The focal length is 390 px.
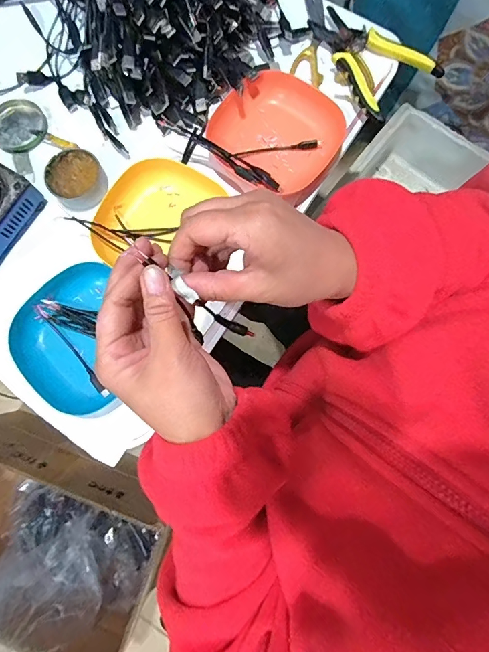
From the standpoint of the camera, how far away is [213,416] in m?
0.242

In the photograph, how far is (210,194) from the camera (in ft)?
1.412

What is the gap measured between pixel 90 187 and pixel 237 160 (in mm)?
172

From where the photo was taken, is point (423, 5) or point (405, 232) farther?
point (423, 5)

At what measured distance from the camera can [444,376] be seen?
0.259m

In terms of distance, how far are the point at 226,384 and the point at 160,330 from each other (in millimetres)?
66

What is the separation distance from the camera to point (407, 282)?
25.9 cm

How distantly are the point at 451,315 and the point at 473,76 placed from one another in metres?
0.672

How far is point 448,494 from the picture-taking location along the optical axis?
0.704 feet

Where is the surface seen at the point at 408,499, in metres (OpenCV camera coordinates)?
(0.088, 0.093, 0.222)

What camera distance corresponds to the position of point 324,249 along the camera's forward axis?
24.4 centimetres

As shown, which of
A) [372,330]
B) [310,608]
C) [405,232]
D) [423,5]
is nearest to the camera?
[310,608]

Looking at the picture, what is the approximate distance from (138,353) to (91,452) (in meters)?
0.218

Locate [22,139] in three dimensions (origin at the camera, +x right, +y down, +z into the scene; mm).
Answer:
(-272, -228, 450)

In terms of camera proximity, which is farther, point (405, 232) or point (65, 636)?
point (65, 636)

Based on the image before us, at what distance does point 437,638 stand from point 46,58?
628 mm

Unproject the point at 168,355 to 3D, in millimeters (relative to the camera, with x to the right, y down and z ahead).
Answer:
(-46, 17, 233)

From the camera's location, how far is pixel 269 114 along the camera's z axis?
0.453m

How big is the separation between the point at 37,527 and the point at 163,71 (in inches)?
29.53

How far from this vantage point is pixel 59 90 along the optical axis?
1.495 feet

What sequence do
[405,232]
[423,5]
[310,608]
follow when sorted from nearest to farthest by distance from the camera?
[310,608] → [405,232] → [423,5]

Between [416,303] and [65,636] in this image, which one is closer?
[416,303]

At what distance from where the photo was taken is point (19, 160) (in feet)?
1.460
